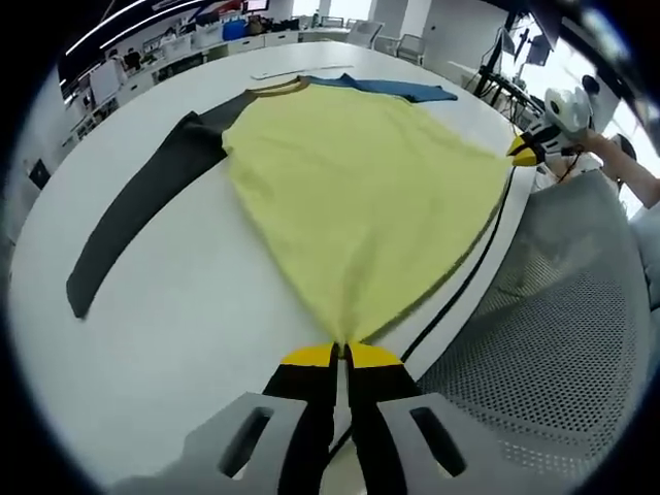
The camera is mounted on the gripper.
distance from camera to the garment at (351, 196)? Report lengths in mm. 195 mm
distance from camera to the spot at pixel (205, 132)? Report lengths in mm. 216 mm
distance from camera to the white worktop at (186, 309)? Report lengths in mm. 131 mm
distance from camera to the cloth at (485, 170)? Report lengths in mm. 264 mm
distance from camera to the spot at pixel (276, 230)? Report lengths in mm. 168 mm
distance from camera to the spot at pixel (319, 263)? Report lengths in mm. 159 mm
